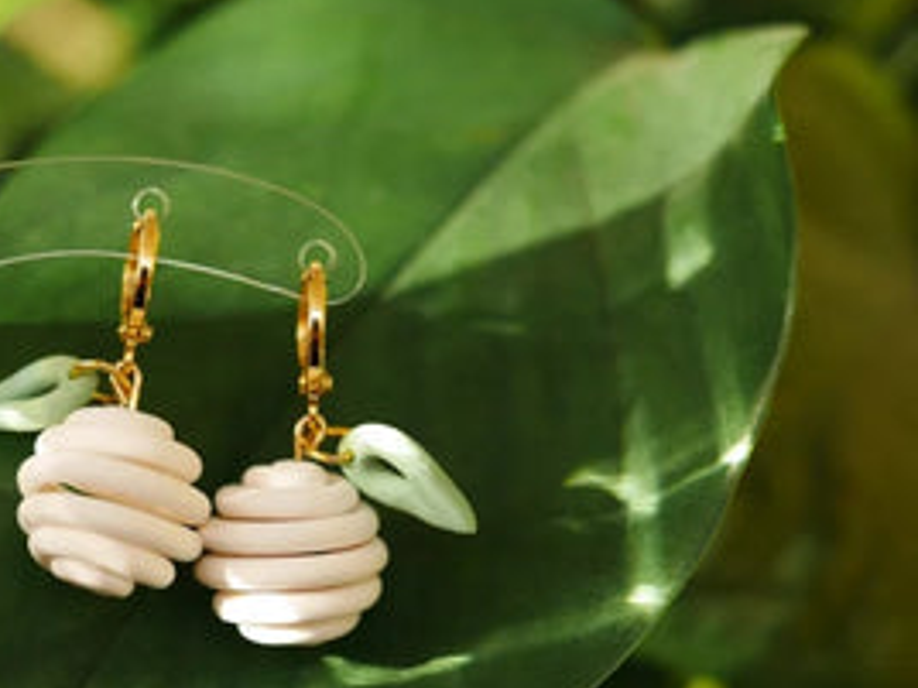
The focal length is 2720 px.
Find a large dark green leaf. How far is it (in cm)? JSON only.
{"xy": [464, 340], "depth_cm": 26.6}
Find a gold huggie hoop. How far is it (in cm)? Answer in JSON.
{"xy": [131, 313], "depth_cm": 26.3}
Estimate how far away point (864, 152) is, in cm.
32.3
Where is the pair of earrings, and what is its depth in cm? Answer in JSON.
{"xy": [162, 508], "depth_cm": 24.9}
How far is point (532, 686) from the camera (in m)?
0.232
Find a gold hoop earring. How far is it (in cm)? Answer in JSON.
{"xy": [114, 463], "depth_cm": 25.0}
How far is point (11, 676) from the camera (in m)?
0.232
